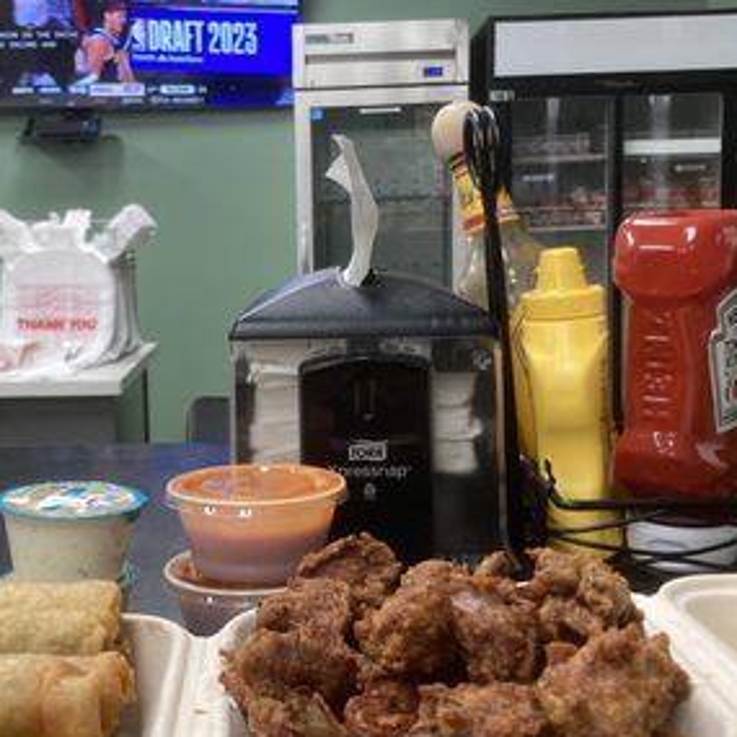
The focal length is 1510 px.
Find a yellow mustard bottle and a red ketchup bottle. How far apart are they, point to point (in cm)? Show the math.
Yellow mustard bottle: pixel (567, 391), depth ≈ 95.0 cm
Red ketchup bottle: pixel (686, 352), depth ≈ 94.0 cm
Difference in the image plane ≈ 7.6 cm
Depth difference = 95.0 − 94.0 = 1.0 cm
Straight-line distance = √(difference in the image plane² + depth difference²) = √(7.6² + 1.0²) = 7.7 cm
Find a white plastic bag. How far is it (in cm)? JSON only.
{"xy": [50, 298], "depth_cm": 224.0}
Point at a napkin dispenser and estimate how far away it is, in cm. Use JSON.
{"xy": [376, 396], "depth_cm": 93.7}
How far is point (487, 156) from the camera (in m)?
0.947
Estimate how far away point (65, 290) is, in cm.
224.3
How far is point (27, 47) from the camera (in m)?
3.144
